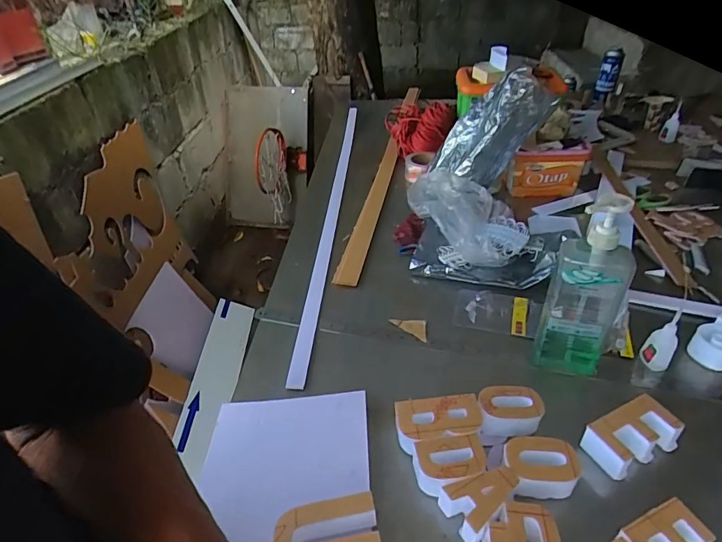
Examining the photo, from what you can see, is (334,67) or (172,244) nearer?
(172,244)

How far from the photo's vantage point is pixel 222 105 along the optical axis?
7.369ft

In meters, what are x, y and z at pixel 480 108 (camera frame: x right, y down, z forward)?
(0.280, -0.381, 1.063)

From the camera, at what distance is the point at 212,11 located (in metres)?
2.29

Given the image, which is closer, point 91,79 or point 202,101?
point 91,79

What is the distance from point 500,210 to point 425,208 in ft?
0.59

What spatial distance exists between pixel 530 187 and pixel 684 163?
44.5cm

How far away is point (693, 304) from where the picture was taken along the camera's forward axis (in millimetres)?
771

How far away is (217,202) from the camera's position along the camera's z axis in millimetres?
2273

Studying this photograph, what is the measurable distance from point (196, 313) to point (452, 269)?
1203 millimetres

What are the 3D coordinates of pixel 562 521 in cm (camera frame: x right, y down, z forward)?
(24.7, 30.7, 55.6)

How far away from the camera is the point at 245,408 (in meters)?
0.66

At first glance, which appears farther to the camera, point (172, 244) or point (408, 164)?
point (172, 244)

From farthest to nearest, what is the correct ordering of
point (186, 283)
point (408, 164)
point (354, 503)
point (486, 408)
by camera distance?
point (186, 283) → point (408, 164) → point (486, 408) → point (354, 503)

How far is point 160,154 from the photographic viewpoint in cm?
173.1

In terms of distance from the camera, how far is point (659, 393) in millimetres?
687

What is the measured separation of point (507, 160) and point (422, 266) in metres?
0.40

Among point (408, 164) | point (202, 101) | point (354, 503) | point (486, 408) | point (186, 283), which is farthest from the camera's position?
point (202, 101)

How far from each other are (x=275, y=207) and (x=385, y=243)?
50.21 inches

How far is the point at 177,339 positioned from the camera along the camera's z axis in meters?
1.75

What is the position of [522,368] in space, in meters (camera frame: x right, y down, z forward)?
(0.258, 0.156, 0.723)

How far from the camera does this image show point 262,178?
2015mm

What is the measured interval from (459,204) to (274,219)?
1.53m
